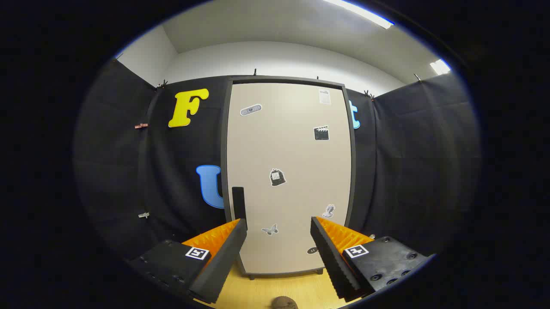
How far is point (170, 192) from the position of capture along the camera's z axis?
2.129ft

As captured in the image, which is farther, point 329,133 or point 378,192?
point 378,192

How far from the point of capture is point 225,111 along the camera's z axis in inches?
13.52

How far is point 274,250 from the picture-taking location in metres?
0.35

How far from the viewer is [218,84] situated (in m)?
0.75

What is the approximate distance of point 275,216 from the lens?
350 mm

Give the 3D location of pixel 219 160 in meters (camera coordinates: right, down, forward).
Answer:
(-0.329, -0.002, 0.747)

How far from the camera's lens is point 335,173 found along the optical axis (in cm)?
35.7

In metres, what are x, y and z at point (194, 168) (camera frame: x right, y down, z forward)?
(-0.483, 0.051, 0.706)

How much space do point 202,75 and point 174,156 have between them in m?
0.70

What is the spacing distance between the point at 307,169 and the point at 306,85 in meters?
0.28

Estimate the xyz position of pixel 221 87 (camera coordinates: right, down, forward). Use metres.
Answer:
(-0.377, -0.552, 0.756)

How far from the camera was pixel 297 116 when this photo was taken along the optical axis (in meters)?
0.35

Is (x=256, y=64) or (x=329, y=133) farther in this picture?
(x=256, y=64)

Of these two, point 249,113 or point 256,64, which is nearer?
point 249,113

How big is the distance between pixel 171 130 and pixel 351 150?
941 millimetres

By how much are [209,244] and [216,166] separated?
0.72 meters

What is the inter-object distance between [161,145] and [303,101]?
846 mm

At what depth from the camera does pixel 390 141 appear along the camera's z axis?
2.686ft

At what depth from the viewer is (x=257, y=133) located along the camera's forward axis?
0.35 metres

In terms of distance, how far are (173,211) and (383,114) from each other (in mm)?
1729
